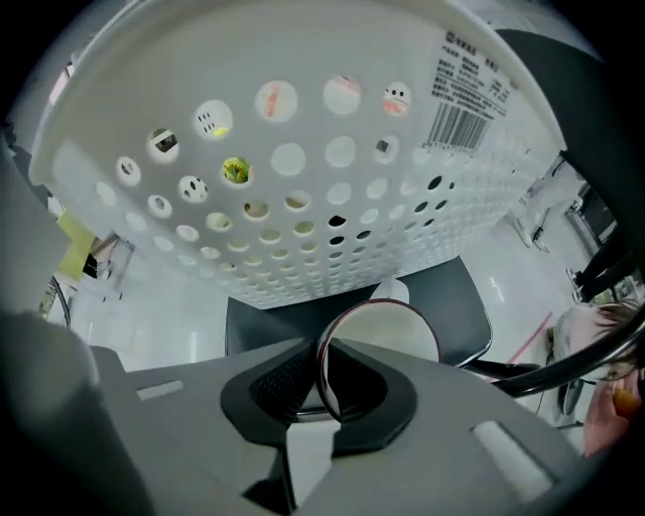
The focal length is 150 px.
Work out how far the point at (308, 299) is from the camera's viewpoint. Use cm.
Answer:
about 17.8 cm
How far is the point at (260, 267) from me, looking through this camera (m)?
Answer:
about 0.091 m
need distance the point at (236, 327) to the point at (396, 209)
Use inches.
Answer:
about 8.3 in
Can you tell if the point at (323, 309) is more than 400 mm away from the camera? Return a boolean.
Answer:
false
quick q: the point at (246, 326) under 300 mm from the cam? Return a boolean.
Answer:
true
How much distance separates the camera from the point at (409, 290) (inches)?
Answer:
about 7.2 in
